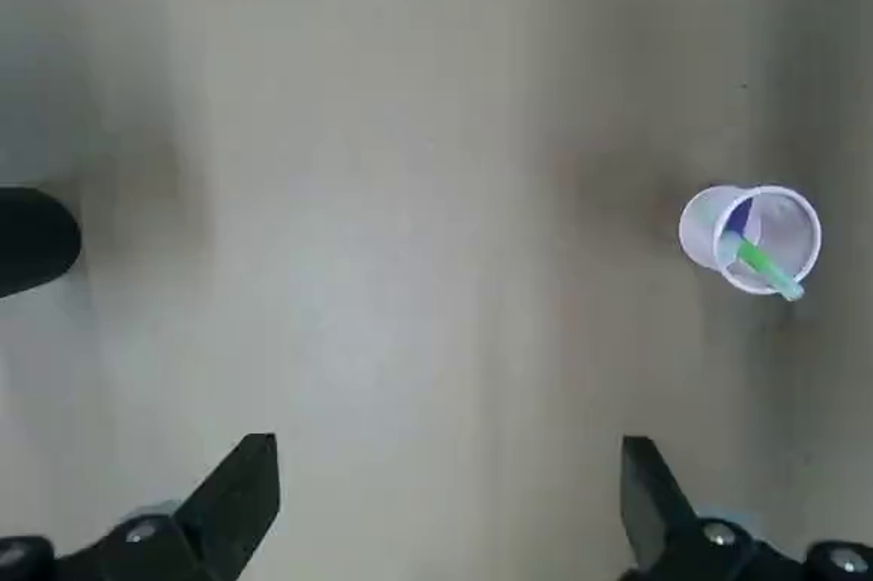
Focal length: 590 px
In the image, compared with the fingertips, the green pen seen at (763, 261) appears higher.
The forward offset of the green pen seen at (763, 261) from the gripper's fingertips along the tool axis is 33.2cm.
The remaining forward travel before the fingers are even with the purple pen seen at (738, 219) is 38.1cm.
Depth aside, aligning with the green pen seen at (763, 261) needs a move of 23.4cm right and 0.4cm up.
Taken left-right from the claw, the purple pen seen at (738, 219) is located 23.1cm right.
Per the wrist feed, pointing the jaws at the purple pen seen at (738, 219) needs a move up.
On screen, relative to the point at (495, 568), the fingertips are higher.
